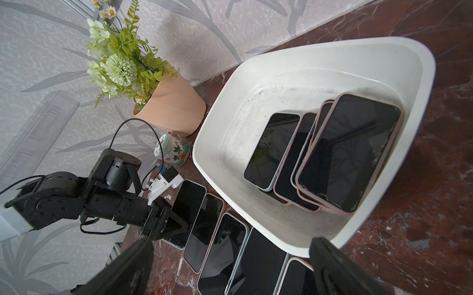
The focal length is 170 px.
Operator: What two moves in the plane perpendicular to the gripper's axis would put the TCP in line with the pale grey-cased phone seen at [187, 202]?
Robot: Left by 125 mm; down by 248 mm
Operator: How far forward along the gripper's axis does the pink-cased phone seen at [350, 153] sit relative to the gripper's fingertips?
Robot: 135 mm
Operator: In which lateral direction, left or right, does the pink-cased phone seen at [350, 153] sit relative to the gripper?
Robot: Right
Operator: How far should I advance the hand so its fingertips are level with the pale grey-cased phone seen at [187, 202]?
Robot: 292 mm
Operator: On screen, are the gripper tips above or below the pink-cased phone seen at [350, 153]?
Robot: Below
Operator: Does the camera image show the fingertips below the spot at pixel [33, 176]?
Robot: Yes
